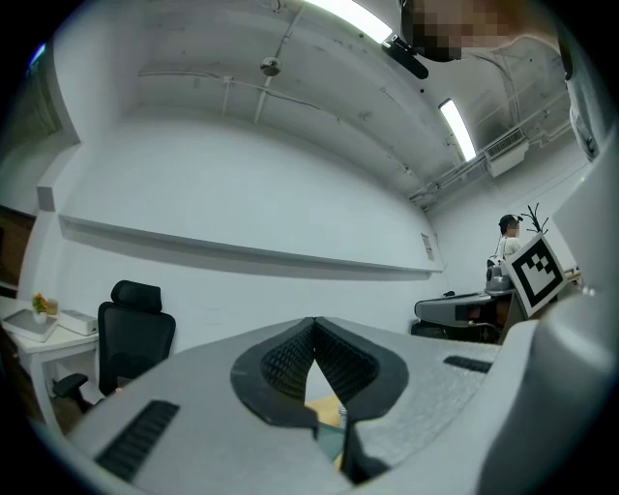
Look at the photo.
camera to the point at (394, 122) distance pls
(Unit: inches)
The point at (394, 122) lies at roughly 64 inches from the camera.
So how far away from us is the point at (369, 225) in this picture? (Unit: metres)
The z-distance from the camera to the point at (369, 225) is 1.72 metres.
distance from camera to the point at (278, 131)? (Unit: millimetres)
In camera coordinates, the point at (278, 131) has a depth of 1601 millimetres.
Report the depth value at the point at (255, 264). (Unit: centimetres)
The range from the camera to the point at (255, 264) is 111 centimetres.
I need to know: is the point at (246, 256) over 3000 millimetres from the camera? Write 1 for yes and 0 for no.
0
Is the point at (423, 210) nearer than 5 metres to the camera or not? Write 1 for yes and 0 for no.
1
